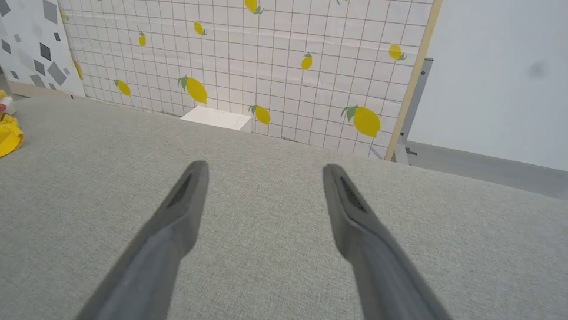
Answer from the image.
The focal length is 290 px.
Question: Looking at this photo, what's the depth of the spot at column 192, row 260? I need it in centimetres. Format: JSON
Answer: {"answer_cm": 24.5}

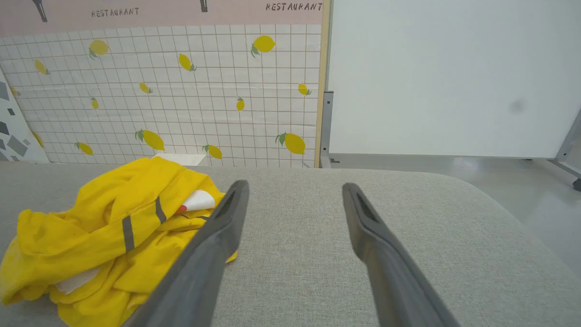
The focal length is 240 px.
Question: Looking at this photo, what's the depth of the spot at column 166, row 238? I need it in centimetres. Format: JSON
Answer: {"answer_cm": 24.3}

